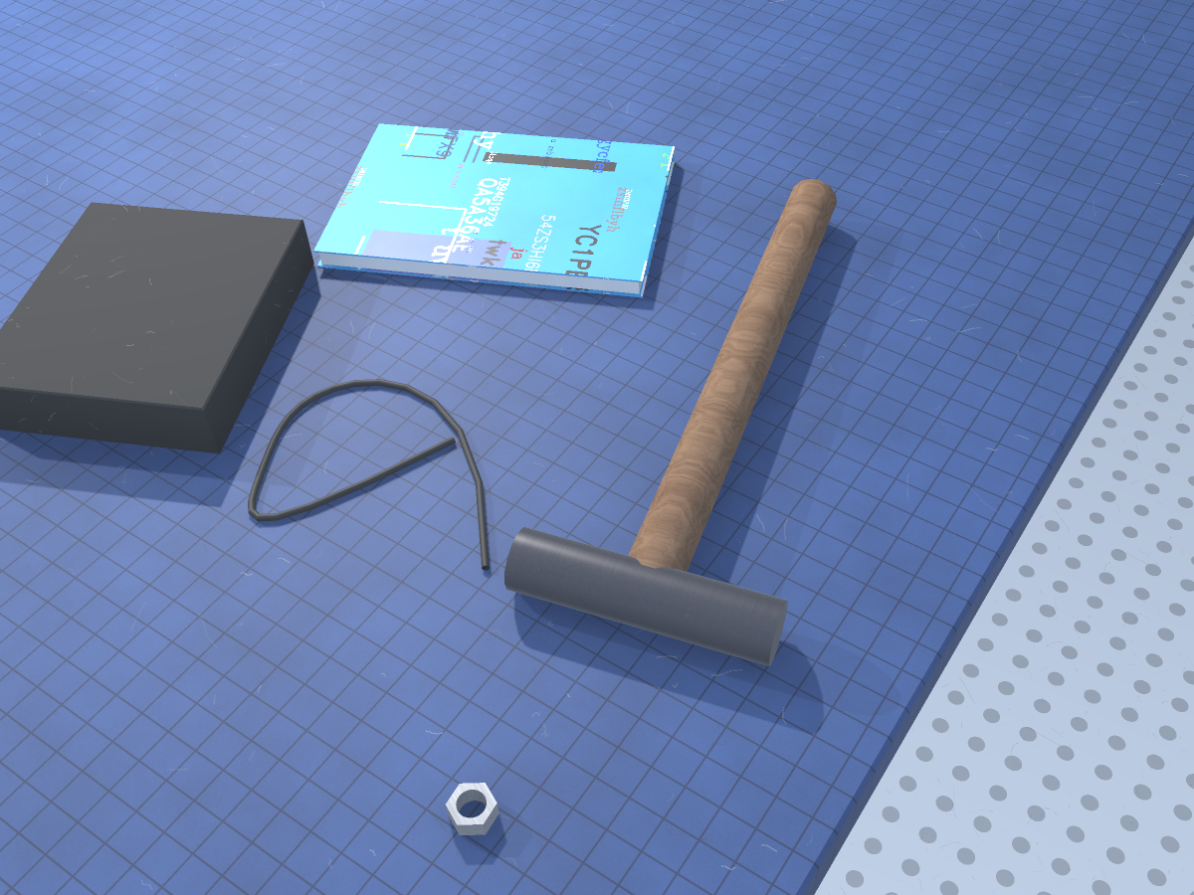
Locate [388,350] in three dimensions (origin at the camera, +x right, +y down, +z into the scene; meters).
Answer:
(-0.103, -0.048, 0.628)

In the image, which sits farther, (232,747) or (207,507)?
(207,507)

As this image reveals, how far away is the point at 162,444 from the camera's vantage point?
0.585m

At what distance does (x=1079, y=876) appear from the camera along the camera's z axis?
3.925ft

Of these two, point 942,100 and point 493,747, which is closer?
point 493,747

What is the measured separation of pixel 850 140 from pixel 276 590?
1.378 feet

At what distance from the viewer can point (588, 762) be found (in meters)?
0.473

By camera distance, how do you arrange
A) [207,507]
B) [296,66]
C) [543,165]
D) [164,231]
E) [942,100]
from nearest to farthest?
[207,507] → [164,231] → [543,165] → [942,100] → [296,66]

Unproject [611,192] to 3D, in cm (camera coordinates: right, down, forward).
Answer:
(0.8, -13.9, 69.1)

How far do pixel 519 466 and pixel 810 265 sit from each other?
0.609ft

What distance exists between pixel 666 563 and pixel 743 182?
0.950ft

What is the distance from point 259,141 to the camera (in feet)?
2.474

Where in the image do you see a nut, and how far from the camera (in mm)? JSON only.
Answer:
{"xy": [466, 797], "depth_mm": 461}

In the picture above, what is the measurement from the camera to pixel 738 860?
1.462 feet

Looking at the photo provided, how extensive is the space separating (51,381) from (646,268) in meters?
0.293

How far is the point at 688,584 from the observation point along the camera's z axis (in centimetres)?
49.4

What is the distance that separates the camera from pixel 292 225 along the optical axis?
2.130ft

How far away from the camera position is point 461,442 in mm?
581

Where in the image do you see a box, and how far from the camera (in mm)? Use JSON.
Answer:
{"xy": [150, 325], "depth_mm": 600}
